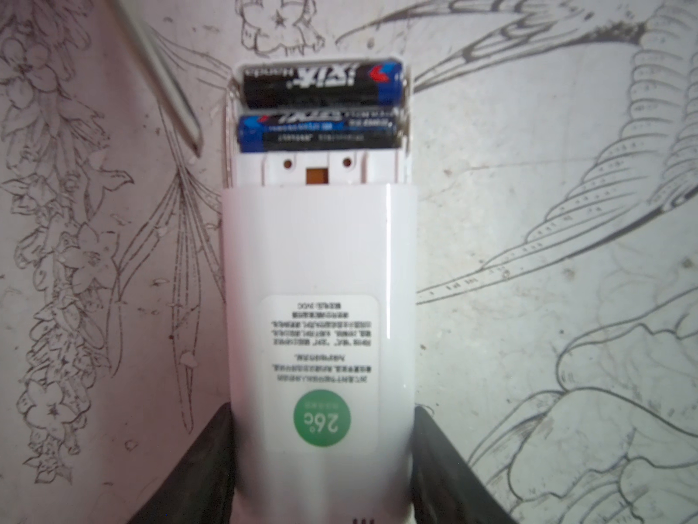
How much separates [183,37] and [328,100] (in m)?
0.054

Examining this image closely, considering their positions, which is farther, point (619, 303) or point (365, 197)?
point (619, 303)

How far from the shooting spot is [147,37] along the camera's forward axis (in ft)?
0.284

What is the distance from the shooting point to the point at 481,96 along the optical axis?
93mm

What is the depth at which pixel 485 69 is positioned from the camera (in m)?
0.092

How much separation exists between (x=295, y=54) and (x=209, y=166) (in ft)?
0.139

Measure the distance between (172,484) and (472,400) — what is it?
0.088 metres

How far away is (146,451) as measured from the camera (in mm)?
99

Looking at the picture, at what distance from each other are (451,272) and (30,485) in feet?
0.548

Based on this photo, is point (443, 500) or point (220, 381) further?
point (220, 381)

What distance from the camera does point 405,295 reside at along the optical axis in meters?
0.081

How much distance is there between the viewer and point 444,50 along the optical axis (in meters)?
0.091

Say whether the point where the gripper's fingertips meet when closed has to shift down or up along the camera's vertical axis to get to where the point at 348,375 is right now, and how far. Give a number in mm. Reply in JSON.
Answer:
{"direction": "up", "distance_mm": 21}

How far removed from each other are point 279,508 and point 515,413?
7.8cm

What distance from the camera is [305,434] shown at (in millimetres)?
81

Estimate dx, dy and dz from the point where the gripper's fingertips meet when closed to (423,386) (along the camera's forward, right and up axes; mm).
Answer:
(6, 34, 11)

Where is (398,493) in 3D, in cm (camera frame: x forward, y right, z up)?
(8.6, 1.4, -6.1)

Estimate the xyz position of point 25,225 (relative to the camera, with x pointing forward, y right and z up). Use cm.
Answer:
(9.0, -11.1, 1.2)

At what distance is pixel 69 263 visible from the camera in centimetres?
9.2

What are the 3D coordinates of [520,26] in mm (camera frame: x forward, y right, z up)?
(91, 51, 66)

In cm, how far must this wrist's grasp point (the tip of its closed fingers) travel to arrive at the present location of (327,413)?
1.8

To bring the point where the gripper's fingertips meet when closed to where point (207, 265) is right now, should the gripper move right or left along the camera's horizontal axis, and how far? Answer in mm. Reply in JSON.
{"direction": "left", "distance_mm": 37}

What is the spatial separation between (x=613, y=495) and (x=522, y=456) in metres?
0.031

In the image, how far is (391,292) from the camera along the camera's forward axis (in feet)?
0.259
